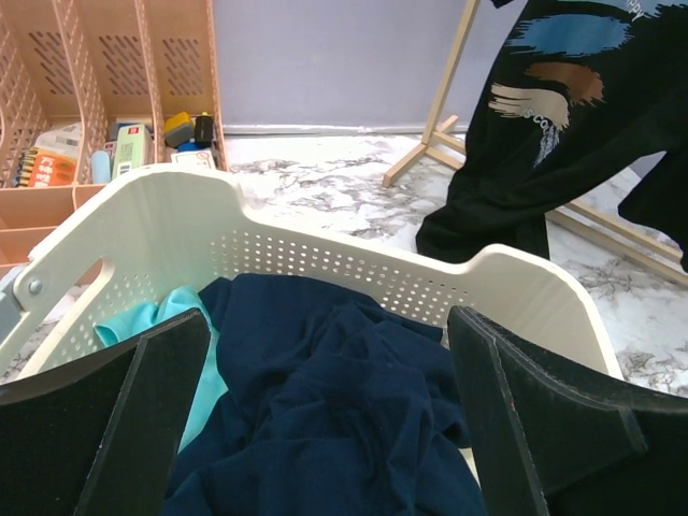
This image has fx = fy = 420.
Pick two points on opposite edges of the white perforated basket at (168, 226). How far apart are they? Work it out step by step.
True size ≈ 36.4 cm
Edge pixels: (23, 270), (564, 270)
Size in pixels = 564 - 23 = 541 px
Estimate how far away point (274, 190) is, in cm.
62.1
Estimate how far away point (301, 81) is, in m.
0.70
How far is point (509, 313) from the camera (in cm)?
35.6
